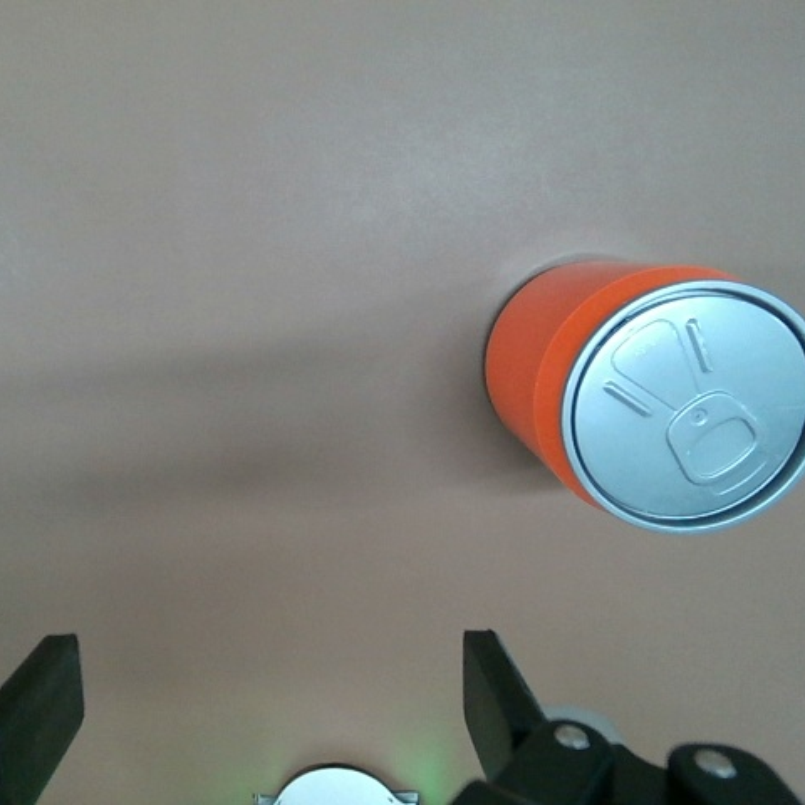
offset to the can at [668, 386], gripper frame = right: 23.2 centimeters; up: 4.3 centimeters; forward: 24.2 centimeters
